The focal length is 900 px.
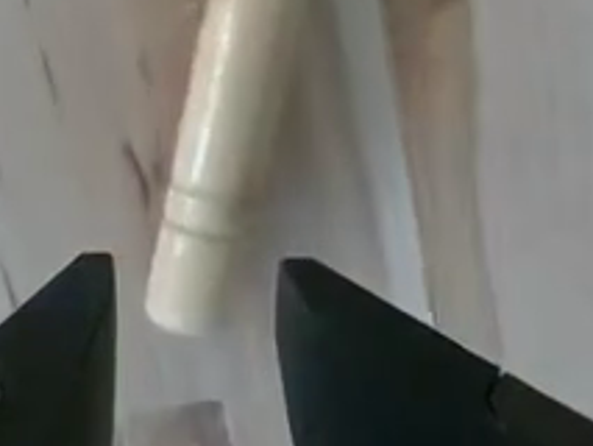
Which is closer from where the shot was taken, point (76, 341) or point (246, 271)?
point (76, 341)

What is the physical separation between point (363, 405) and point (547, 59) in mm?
114

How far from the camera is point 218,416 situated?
191 millimetres

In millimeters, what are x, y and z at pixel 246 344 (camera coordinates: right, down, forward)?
(-11, 24, 187)

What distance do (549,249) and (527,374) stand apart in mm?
26

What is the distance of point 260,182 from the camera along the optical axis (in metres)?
0.167

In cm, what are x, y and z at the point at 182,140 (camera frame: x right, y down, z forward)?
(-2.1, -1.5, 16.2)

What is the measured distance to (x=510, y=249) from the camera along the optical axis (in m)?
0.187

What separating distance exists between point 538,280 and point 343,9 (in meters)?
0.065

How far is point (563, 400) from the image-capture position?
0.196 m

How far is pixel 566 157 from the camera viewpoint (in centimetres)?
18.3

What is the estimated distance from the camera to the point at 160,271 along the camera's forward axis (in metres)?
0.165

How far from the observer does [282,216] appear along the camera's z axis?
0.181m

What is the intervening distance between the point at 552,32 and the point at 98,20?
0.276ft

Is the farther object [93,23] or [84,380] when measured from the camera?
[93,23]

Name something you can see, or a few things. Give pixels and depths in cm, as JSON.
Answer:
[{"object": "rake", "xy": [251, 62], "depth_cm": 15.8}]

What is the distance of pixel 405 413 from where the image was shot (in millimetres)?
74
